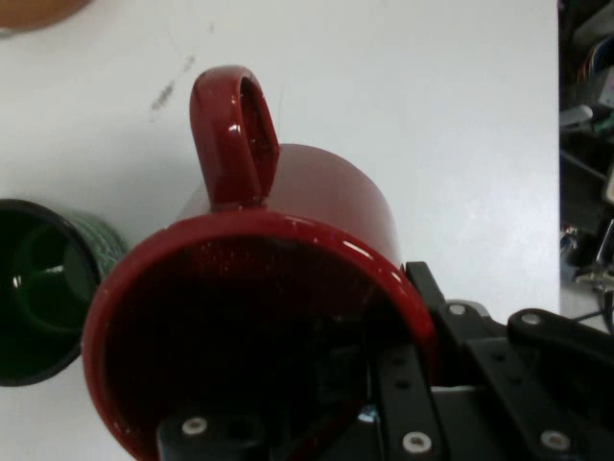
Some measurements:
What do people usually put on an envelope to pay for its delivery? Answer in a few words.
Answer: A postage stamp
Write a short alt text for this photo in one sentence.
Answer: A black gripper is at the rim of a shiny red mug on a white table.
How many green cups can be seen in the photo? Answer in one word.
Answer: One
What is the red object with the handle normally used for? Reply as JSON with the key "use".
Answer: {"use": "drinking hot beverages such as coffee or tea"}
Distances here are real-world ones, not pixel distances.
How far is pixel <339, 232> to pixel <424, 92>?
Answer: about 246 millimeters
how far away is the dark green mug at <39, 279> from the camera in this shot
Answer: about 355 millimeters
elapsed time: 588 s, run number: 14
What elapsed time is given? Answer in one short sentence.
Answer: The elapsed time is 588 seconds.
